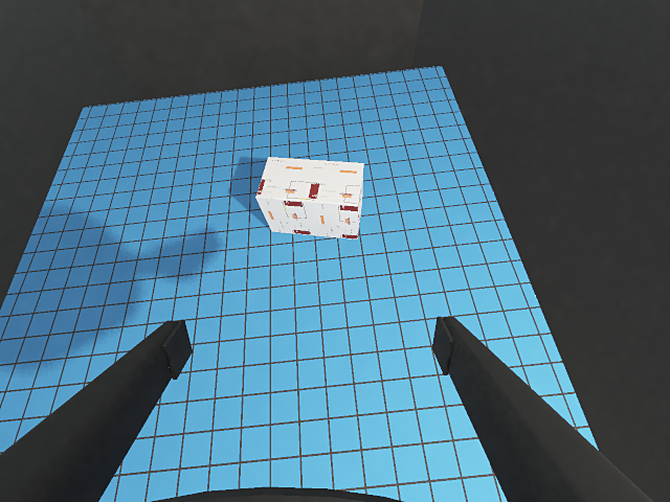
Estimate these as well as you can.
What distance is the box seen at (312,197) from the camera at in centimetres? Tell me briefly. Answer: The depth of the box seen at (312,197) is 35.1 centimetres.
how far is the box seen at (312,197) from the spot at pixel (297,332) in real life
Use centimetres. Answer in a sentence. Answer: distance from the spot at pixel (297,332) to the box seen at (312,197) is roughly 15.9 centimetres
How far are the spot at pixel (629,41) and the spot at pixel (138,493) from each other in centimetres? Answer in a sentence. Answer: The spot at pixel (138,493) lies at a distance from the spot at pixel (629,41) of about 296.1 centimetres.
